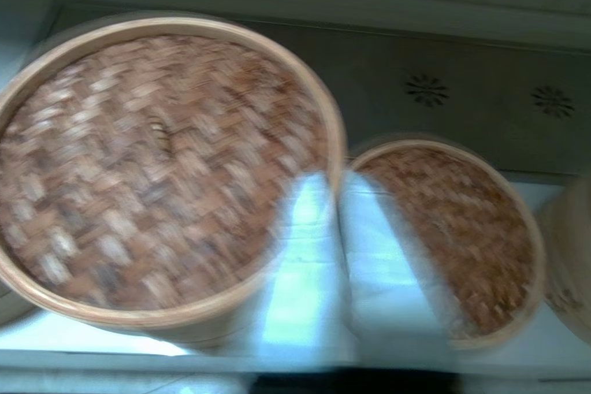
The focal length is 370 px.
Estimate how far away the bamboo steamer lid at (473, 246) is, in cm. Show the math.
Physical span: about 27.4 cm
Opposite edges: (411, 139), (520, 328)
Span in the image = sqrt((520 - 411)^2 + (328 - 139)^2) = 218 px
Depth = focal length * physical span / span in the image = 370 * 27.4 / 218 = 46.5 cm
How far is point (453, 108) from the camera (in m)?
0.70
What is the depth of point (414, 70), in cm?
73.4
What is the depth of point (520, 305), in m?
0.43
